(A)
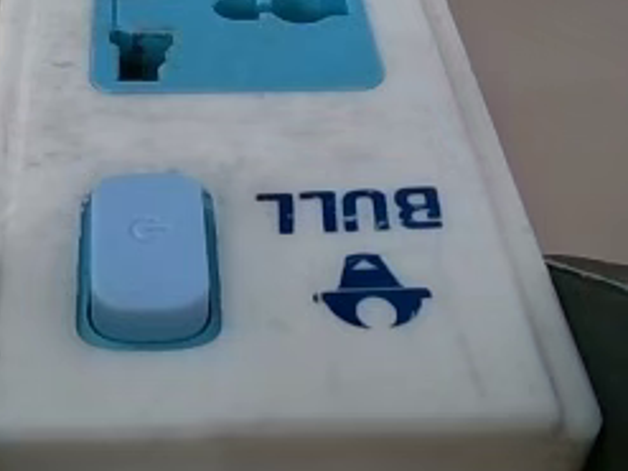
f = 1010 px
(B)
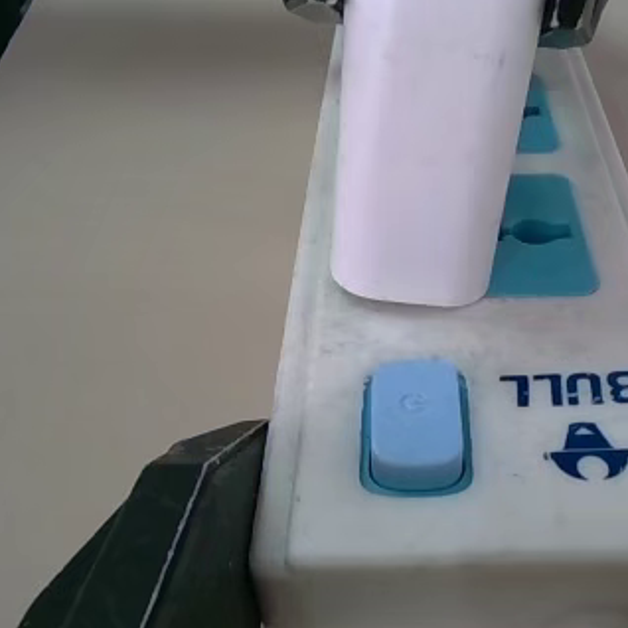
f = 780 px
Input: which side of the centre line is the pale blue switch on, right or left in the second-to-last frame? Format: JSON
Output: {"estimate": "left"}
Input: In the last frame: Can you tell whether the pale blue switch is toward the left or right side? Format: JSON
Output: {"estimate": "right"}
